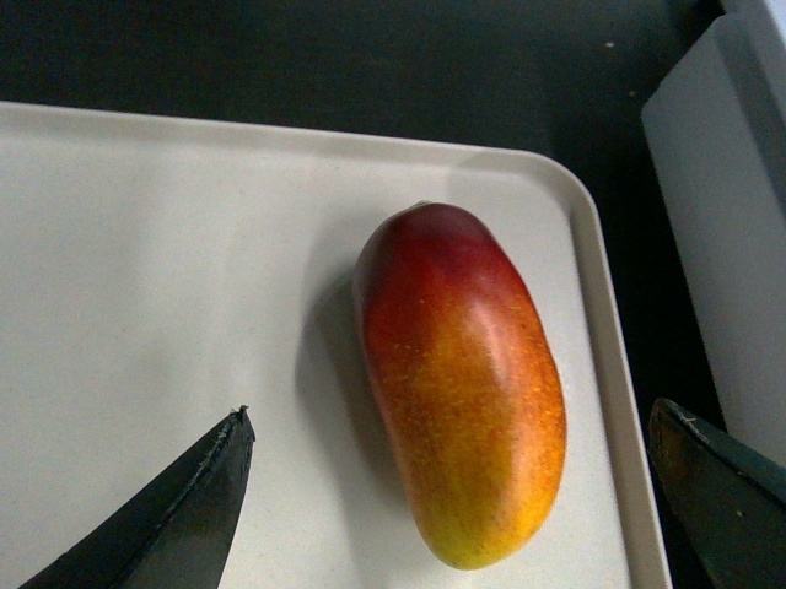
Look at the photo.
Tell me how long the mango is, end to end. Answer in m. About 0.105 m.
To grasp the mango, what opening width is needed? Answer in m. About 0.053 m.
